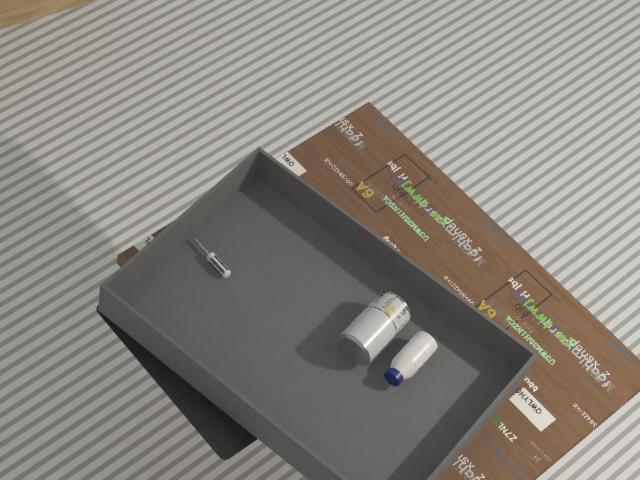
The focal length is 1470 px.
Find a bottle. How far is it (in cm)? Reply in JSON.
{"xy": [410, 358], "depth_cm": 240.5}
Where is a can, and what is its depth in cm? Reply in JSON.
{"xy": [374, 328], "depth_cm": 239.9}
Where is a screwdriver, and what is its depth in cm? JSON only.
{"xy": [215, 262], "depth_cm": 248.0}
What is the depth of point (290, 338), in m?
2.439
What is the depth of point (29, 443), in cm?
294.7
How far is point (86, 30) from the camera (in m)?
3.584
